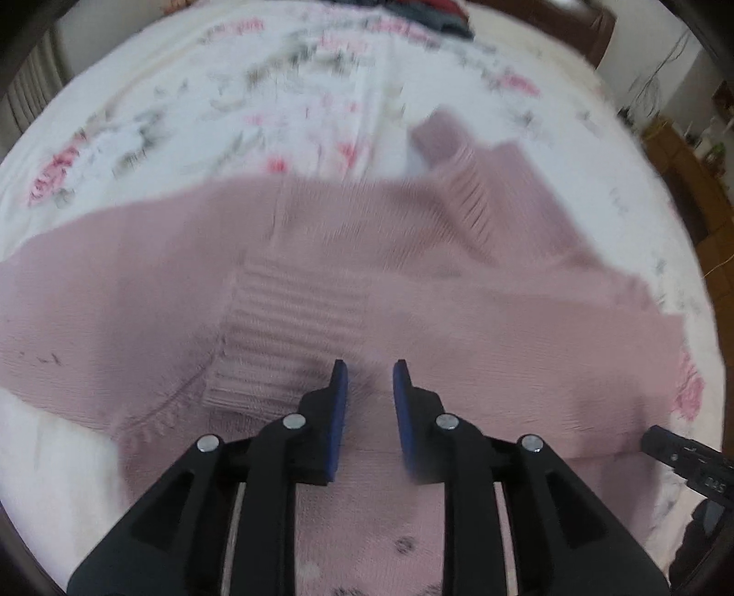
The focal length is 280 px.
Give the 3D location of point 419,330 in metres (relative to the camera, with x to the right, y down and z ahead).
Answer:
(0.028, 0.015, 0.153)

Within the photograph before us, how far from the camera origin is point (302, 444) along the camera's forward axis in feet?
0.237

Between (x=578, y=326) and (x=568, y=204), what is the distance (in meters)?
0.144

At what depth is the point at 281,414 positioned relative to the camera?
12.4cm

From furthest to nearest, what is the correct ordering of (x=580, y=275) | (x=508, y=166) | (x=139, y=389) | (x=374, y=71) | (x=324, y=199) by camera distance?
(x=374, y=71) > (x=508, y=166) > (x=580, y=275) > (x=324, y=199) > (x=139, y=389)

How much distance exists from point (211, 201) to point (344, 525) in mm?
202

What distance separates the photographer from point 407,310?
0.513 feet

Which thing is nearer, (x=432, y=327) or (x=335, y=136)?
(x=432, y=327)

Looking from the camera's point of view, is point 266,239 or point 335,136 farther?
point 335,136

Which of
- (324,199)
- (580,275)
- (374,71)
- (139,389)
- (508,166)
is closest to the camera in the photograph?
(139,389)

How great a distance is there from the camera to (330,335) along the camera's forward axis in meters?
0.143

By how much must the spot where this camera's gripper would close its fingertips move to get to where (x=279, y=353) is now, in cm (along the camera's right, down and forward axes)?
(-4.4, -1.0, 0.4)

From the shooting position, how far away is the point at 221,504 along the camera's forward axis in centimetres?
5.3

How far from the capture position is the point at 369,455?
0.124 m

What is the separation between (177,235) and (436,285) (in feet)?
0.538

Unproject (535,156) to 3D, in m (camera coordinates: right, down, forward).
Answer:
(0.193, -0.169, 0.253)

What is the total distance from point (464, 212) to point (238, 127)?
7.81 inches

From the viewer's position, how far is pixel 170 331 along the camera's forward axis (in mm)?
124

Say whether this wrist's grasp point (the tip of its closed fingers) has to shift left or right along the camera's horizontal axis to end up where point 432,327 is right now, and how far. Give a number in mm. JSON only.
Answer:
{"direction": "right", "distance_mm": 36}

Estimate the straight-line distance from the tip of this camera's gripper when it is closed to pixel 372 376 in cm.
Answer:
1.0

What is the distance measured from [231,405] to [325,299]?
2.93 inches

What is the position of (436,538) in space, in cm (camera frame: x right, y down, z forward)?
(3.7, 12.8, 11.0)

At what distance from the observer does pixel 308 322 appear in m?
0.143

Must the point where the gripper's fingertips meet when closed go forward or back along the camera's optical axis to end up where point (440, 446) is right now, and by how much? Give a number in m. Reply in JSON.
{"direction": "back", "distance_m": 0.057}

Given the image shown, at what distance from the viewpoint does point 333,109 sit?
0.712 feet

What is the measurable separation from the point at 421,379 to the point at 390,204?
104mm

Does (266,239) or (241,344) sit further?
(266,239)
